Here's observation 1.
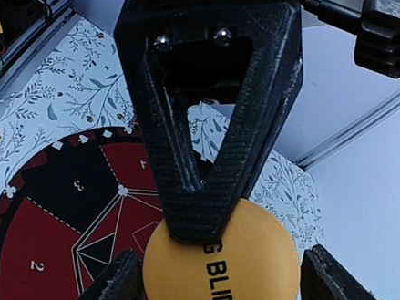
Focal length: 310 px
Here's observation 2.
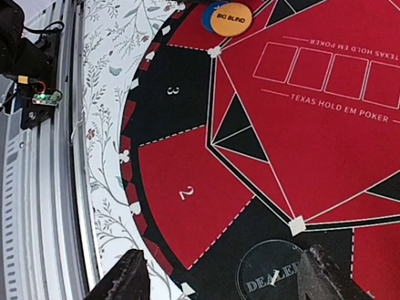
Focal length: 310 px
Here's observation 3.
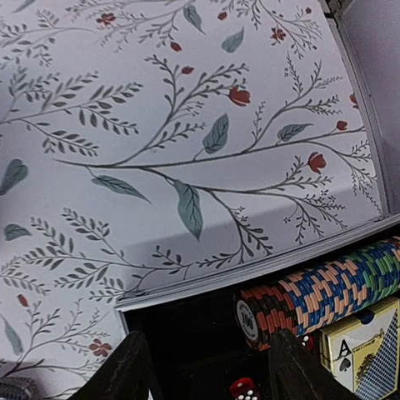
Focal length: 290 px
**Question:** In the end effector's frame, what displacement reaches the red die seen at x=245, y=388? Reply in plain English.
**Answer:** Measured from the fingertips in the gripper frame, the red die seen at x=245, y=388 lies 26 mm right, 97 mm down and 29 mm forward.

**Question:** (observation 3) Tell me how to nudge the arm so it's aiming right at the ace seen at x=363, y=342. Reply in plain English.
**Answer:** In the wrist camera view, aligning the jaws with the ace seen at x=363, y=342 takes a move of 107 mm right and 69 mm down.

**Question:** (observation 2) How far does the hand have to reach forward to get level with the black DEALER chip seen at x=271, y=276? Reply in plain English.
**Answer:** The approach depth from the fingertips to the black DEALER chip seen at x=271, y=276 is about 74 mm.

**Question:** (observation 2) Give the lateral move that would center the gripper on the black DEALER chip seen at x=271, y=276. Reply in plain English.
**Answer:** With respect to the gripper tips, the lateral displacement of the black DEALER chip seen at x=271, y=276 is 39 mm right.

